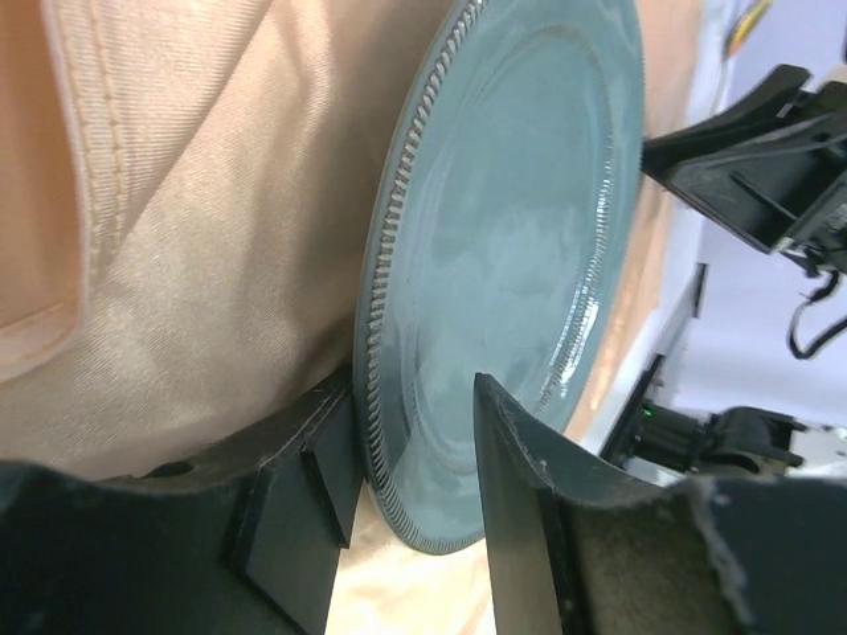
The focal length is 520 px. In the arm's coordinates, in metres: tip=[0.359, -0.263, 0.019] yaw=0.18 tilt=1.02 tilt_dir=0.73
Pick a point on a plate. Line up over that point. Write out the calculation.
Plate: at (500, 224)
Spot straight below the gripper: (409, 377)
Offset right in the image ≈ 0.059 m
Offset up in the image ≈ 0.032 m
Image right, in the arm's axes = (cos(yaw), sin(yaw)) = (cos(0.18), sin(0.18)) = (0.984, 0.179)
Image up, in the arm's axes = (-sin(yaw), cos(yaw)) = (-0.179, 0.984)
Move = offset right * image right + offset up * image up = 0.059 * (0.984, 0.179) + 0.032 * (-0.179, 0.984) = (0.052, 0.042) m
Target = tip + move = (0.359, -0.263) + (0.052, 0.042) = (0.411, -0.221) m
Length of the move = sqrt(0.052^2 + 0.042^2) = 0.067 m
Lined up before moving (within 0.02 m)? 0.067 >= 0.02, so no
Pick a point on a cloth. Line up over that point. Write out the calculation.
Cloth: at (192, 144)
Spot straight below the gripper: (409, 377)
Offset right in the image ≈ -0.051 m
Offset up in the image ≈ 0.067 m
Image right, in the arm's axes = (cos(yaw), sin(yaw)) = (cos(0.18), sin(0.18)) = (0.984, 0.179)
Image up, in the arm's axes = (-sin(yaw), cos(yaw)) = (-0.179, 0.984)
Move = offset right * image right + offset up * image up = -0.051 * (0.984, 0.179) + 0.067 * (-0.179, 0.984) = (-0.062, 0.057) m
Target = tip + move = (0.359, -0.263) + (-0.062, 0.057) = (0.297, -0.206) m
Length of the move = sqrt((-0.062)^2 + 0.057^2) = 0.084 m
Lined up before moving (within 0.02 m)? 0.084 >= 0.02, so no
